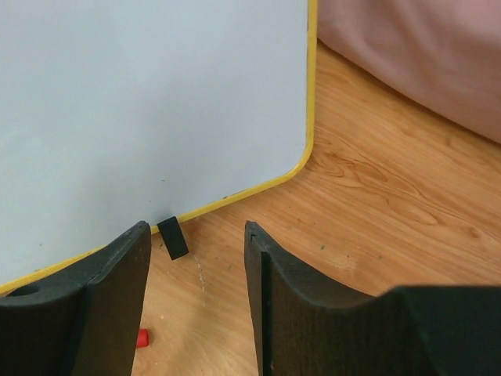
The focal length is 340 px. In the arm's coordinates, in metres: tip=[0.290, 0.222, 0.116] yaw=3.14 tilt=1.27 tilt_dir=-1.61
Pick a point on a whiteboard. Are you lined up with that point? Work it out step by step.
Whiteboard: at (85, 115)
Spot straight below the gripper: (188, 268)
Offset right in the image ≈ -0.059 m
Offset up in the image ≈ 0.061 m
Image right, in the arm's axes = (cos(yaw), sin(yaw)) = (cos(3.14), sin(3.14)) = (-1.000, 0.002)
Image up, in the arm's axes = (-sin(yaw), cos(yaw)) = (-0.002, -1.000)
Move = offset right · image right + offset up · image up = -0.059 · (-1.000, 0.002) + 0.061 · (-0.002, -1.000) = (0.059, -0.061) m
Target = tip + move = (0.290, 0.222) + (0.059, -0.061) = (0.349, 0.161) m
Length of the move = √(0.059² + (-0.061)²) = 0.085 m
Lined up (within 0.02 m)? 0.085 ≥ 0.02, so no
